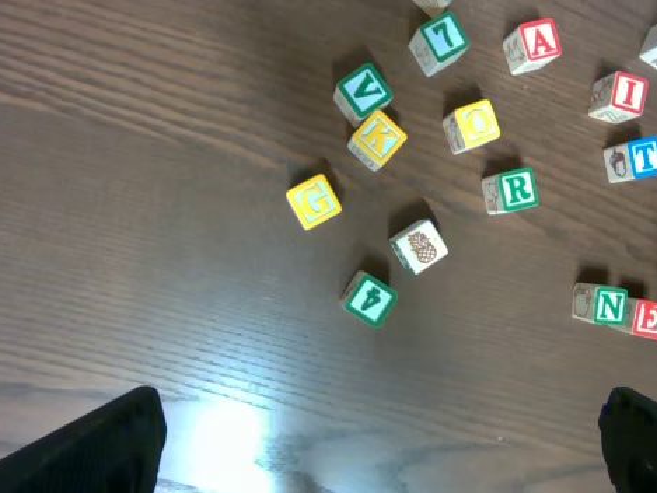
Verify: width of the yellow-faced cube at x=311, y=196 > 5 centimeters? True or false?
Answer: false
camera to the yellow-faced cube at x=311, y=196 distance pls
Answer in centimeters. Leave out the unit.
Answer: 31.7
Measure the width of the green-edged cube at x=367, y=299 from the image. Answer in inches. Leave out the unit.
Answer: 1.4
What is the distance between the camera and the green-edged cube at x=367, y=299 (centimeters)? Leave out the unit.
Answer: 32.7
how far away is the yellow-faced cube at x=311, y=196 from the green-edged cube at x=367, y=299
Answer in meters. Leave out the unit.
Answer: 0.082
